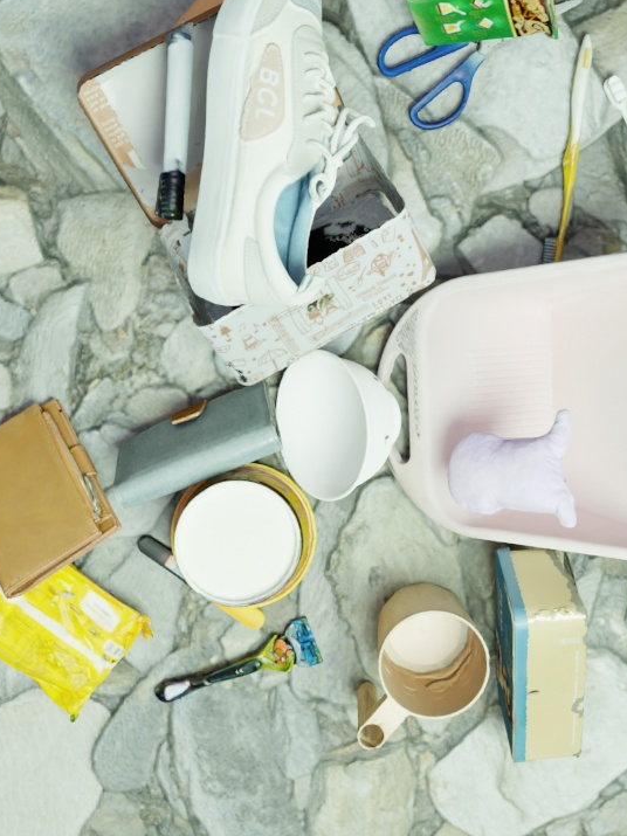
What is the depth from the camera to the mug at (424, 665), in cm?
85.4
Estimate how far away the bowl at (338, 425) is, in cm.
84.9
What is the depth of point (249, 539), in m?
0.774
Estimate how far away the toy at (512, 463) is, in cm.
78.4
